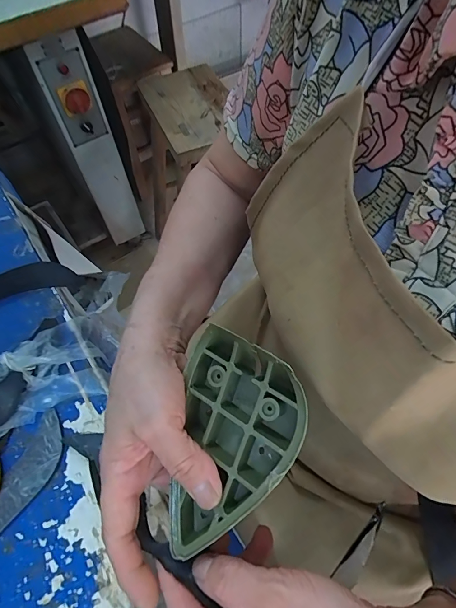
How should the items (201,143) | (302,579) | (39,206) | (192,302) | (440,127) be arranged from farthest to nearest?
(39,206), (201,143), (192,302), (302,579), (440,127)

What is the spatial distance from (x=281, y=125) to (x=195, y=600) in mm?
307

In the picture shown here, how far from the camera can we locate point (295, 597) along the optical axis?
17.5 centimetres

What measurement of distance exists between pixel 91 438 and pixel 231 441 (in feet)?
0.490

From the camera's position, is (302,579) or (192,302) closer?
(302,579)

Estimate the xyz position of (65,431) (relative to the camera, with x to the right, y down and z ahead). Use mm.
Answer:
(-145, 113, 319)

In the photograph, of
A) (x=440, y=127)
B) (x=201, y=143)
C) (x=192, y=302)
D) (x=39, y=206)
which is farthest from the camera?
(x=39, y=206)

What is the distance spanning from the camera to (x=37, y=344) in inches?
13.31

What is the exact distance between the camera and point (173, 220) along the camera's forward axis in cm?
32.1

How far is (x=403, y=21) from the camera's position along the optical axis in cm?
16.0

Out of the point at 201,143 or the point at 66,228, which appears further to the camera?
the point at 66,228

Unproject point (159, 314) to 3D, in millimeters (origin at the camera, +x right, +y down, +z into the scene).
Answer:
(-48, 7, 250)

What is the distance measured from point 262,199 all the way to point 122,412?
6.42 inches

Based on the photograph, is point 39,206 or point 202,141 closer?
point 202,141

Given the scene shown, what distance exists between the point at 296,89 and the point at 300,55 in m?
0.018

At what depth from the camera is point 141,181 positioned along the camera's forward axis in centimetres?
138.4

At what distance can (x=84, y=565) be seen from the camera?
268mm

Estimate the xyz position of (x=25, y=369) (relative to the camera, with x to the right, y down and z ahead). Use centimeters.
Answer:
(-18.8, 6.1, 33.2)

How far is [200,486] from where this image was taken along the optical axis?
0.205 meters

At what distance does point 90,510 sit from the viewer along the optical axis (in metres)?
0.288

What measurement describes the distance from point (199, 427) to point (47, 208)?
1145 millimetres

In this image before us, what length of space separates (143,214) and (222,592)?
1252 millimetres

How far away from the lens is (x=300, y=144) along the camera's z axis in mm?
204
